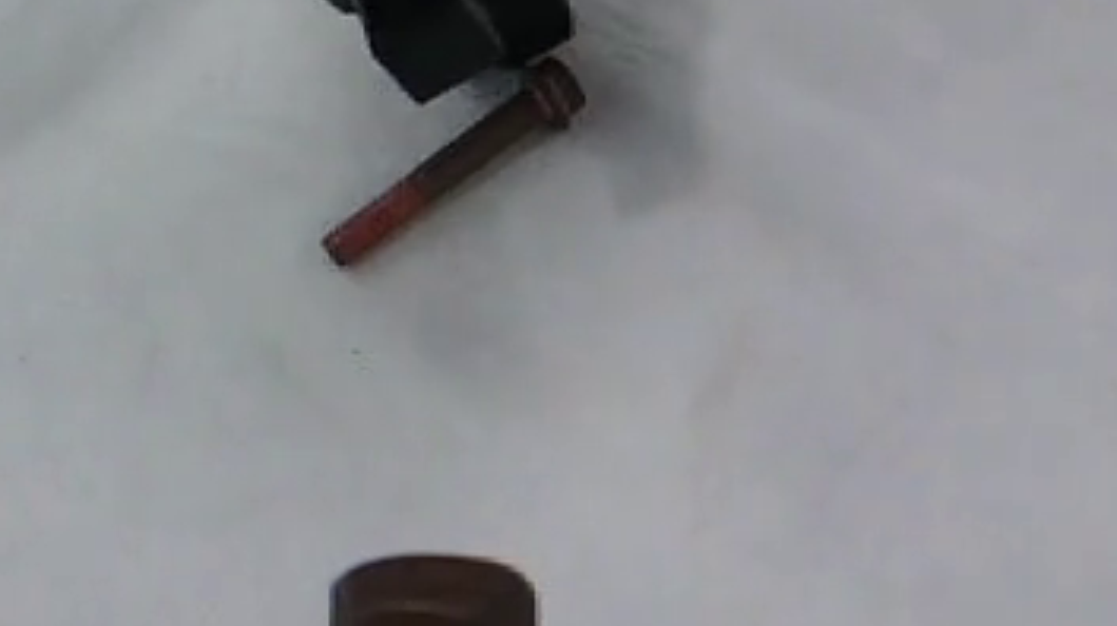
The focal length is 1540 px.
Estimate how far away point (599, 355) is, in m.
0.36
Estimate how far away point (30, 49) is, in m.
0.41
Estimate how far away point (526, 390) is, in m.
0.36
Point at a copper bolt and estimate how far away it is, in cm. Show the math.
Location: (549, 99)
Edges: (341, 265), (575, 76)
Size in the image = sqrt((575 - 341)^2 + (265 - 76)^2) = 301 px
Real size ≈ 7.5 cm
Depth = focal length * real size / size in the image = 1540 * 7.5 / 301 = 38.4 cm
